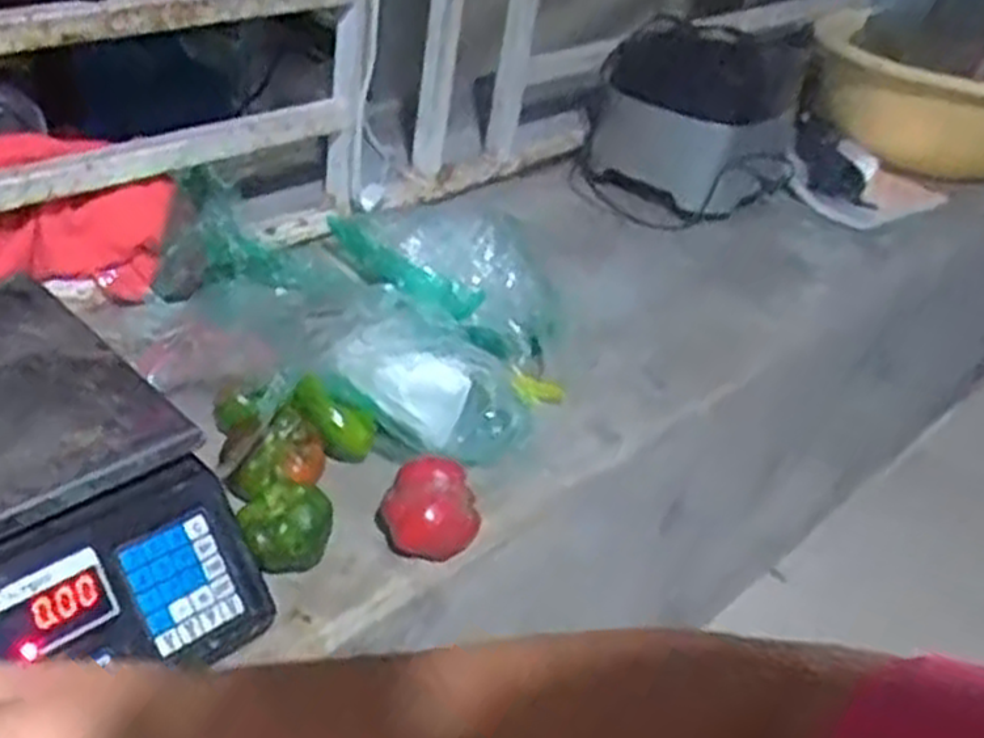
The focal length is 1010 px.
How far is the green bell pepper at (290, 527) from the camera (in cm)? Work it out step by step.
Edges: (236, 519), (333, 519)
Real size: about 6.5 cm
Size in pixels = 333 - 236 = 97 px
Distance = focal length * real size / size in pixels = 1010 * 6.5 / 97 = 67.7 cm
